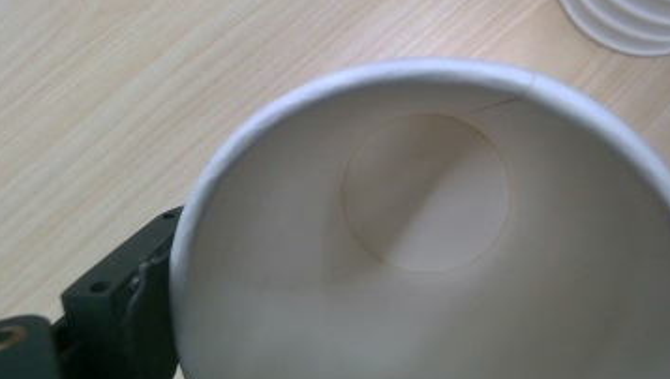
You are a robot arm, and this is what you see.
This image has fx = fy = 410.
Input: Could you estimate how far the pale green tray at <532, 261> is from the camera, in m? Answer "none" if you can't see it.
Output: none
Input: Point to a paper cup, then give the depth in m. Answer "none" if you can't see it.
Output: <447, 248>, 0.135 m
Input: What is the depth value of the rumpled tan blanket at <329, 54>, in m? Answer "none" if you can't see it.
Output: none
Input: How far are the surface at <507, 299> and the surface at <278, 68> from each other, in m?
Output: roughly 0.150 m
